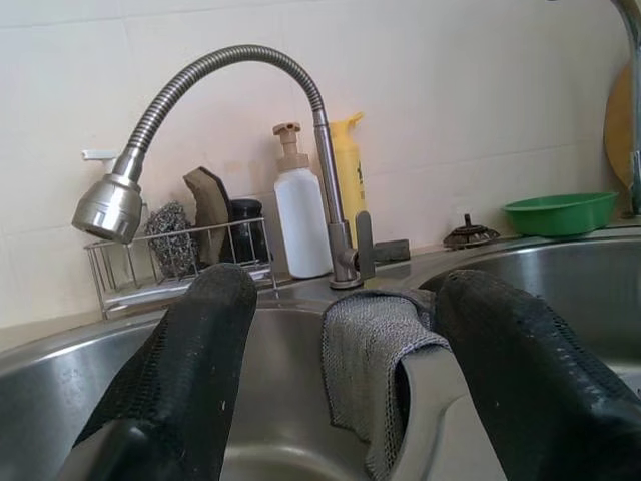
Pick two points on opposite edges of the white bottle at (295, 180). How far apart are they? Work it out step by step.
True span ≈ 19.0 cm
Endpoints: (285, 123), (312, 276)
Apparent span = √((312 − 285)² + (276 − 123)²) = 155 px
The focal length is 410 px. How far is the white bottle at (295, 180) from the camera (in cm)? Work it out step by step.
Distance = focal length × true span ÷ apparent span = 410 × 19.0 ÷ 155 = 50.3 cm
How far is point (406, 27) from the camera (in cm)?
55.7
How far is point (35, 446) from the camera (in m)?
0.37
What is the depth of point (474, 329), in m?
0.08
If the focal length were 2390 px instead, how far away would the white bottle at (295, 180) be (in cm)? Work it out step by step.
Distance = focal length × true span ÷ apparent span = 2390 × 19.0 ÷ 155 = 293.0 cm
